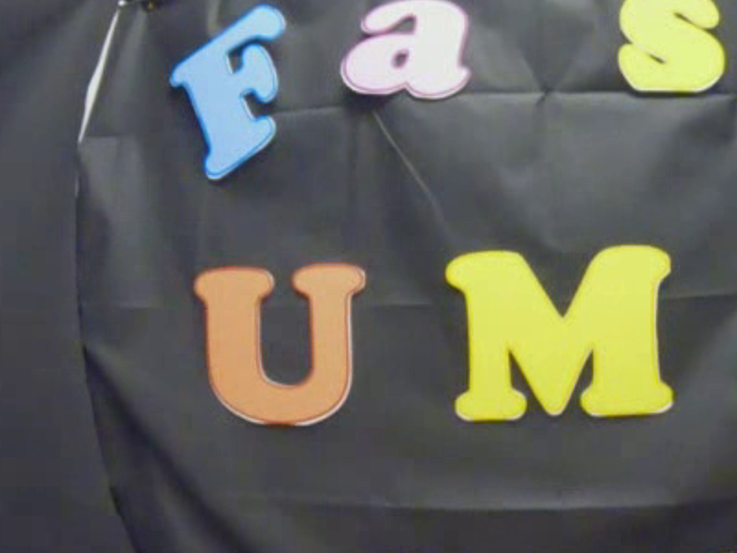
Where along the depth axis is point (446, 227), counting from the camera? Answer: Roughly 958 mm from the viewpoint.
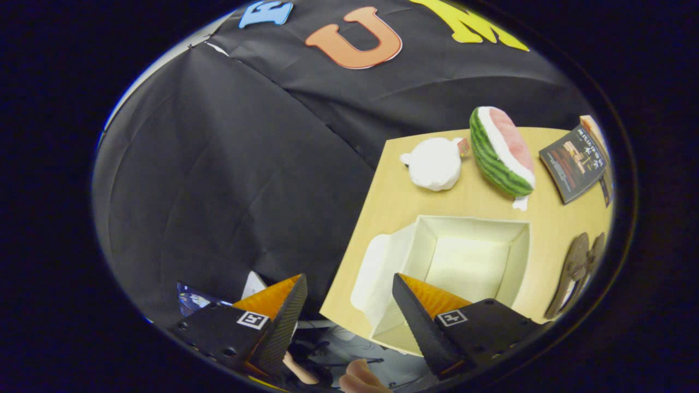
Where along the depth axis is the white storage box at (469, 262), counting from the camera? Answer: Roughly 297 mm from the viewpoint.
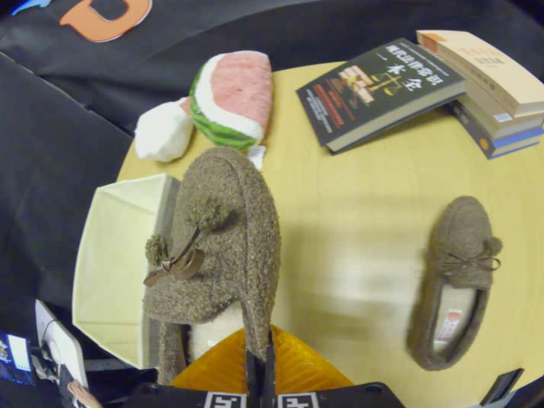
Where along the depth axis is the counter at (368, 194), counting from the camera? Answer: Roughly 342 mm from the viewpoint.
